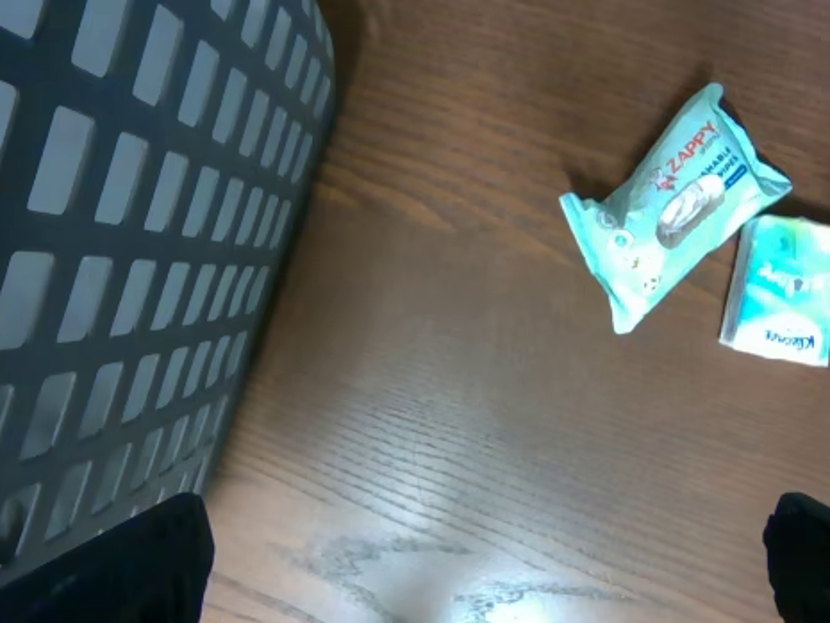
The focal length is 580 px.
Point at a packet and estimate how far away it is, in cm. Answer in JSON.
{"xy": [698, 188], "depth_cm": 29.8}
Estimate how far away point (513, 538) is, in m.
0.351
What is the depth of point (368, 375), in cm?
35.4
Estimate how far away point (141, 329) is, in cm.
20.9
